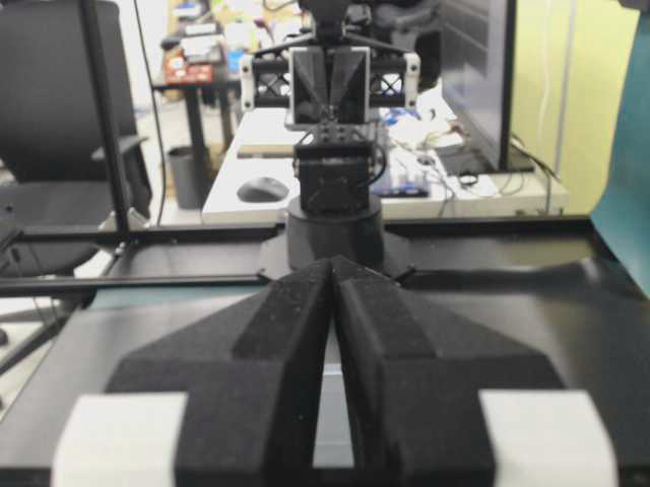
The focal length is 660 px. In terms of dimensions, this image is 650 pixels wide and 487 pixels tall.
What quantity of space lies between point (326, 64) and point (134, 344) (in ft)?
1.07

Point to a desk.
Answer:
(276, 168)

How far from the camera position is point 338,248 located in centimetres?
69.1

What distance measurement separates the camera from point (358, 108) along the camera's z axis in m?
0.57

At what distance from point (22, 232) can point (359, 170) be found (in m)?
0.49

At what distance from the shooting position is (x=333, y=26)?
1.768ft

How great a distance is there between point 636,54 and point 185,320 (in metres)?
0.58

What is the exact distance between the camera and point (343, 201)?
683mm

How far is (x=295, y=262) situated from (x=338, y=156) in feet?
0.45

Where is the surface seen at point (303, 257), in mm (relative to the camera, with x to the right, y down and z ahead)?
(-19, 5, 712)

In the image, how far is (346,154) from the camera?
657 mm

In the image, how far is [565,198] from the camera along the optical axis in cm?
127.0

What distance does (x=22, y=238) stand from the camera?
2.911 feet

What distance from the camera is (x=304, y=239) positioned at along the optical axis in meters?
0.70

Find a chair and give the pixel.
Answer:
(61, 122)

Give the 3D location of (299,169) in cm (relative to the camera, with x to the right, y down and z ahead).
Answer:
(-2.2, -8.4, 66.8)
